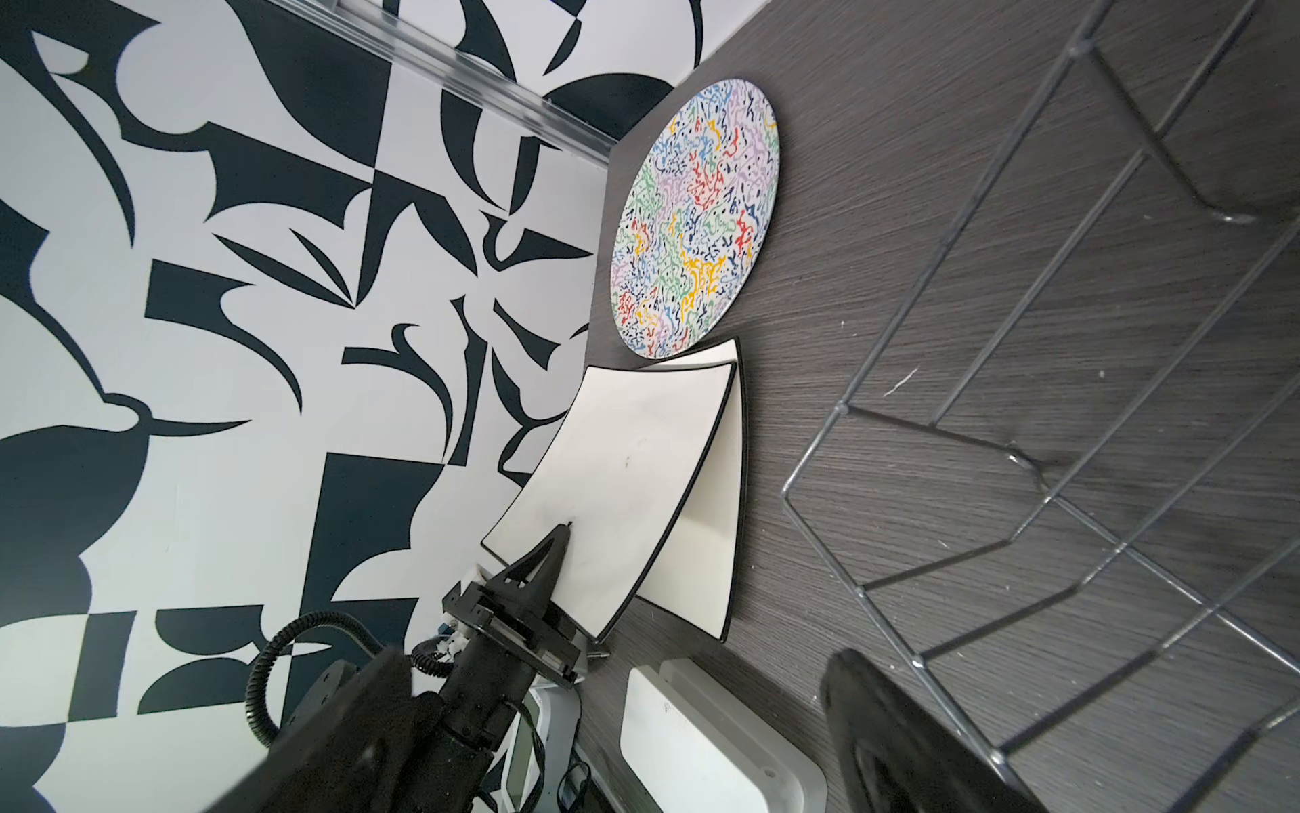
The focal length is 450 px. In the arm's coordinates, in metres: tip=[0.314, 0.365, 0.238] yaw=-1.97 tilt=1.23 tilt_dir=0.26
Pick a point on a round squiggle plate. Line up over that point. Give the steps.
Round squiggle plate: at (697, 210)
Where the gripper would land: (1053, 631)
Offset right in the image ≈ -0.170 m
Offset up in the image ≈ 0.349 m
Image right, in the arm's axes = (cos(yaw), sin(yaw)) = (cos(-1.97), sin(-1.97)) = (-0.389, -0.921)
Image up, in the arm's axes = (-sin(yaw), cos(yaw)) = (0.921, -0.389)
Move = offset right × image right + offset up × image up = -0.170 × (-0.389, -0.921) + 0.349 × (0.921, -0.389) = (0.388, 0.021) m
Goal = tip + move = (0.314, 0.365) + (0.388, 0.021) = (0.702, 0.386) m
Length of the move = √(0.388² + 0.021²) = 0.389 m
Already lined up (within 0.02 m)? 0.389 ≥ 0.02, so no
